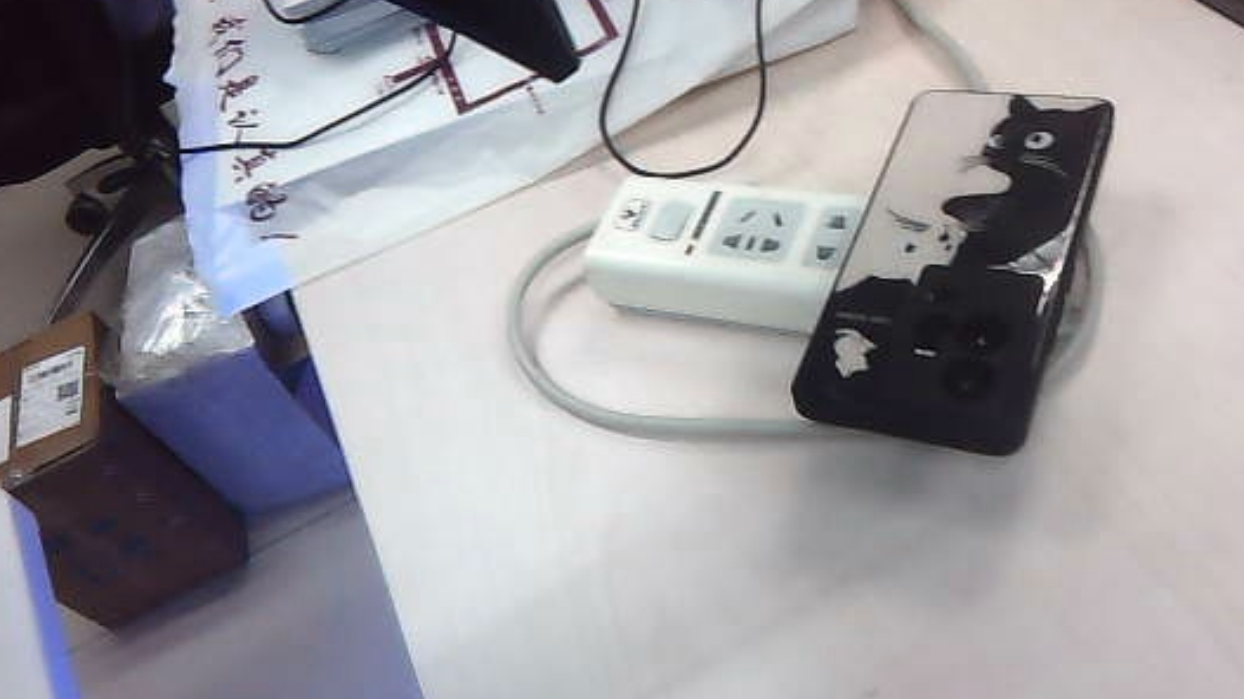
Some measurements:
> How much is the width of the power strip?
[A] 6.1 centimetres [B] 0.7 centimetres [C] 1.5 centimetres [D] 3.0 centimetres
A
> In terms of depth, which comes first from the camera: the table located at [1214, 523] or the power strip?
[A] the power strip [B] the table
B
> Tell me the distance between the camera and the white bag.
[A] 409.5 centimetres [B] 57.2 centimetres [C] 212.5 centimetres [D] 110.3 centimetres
B
